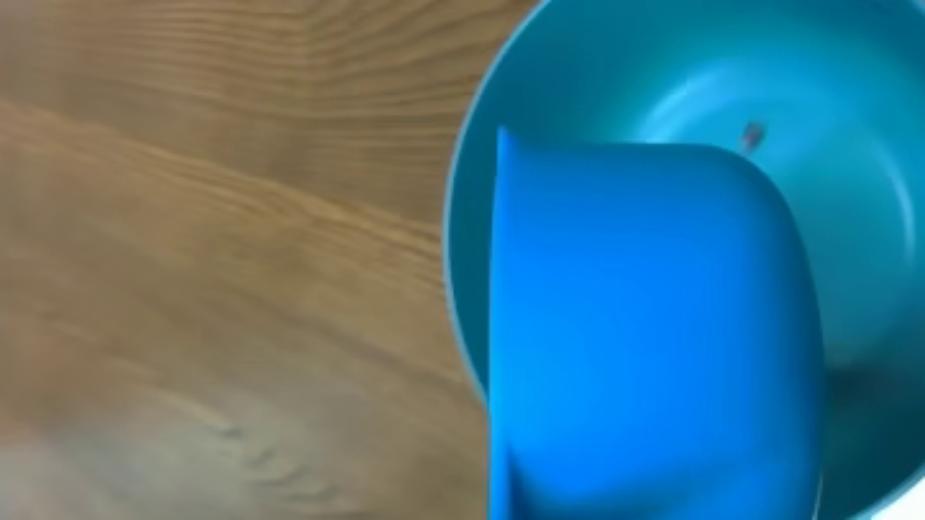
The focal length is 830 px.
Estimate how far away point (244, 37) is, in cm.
50.5
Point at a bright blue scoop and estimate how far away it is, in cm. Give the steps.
Position in the image: (657, 365)
Opposite edges: (490, 375), (821, 375)
Apparent span = 821 − 490 = 331 px
Actual span ≈ 4.5 cm
Distance from the camera = focal length × actual span ÷ apparent span = 830 × 4.5 ÷ 331 = 11.3 cm
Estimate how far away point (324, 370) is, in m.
0.477
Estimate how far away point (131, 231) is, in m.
0.604
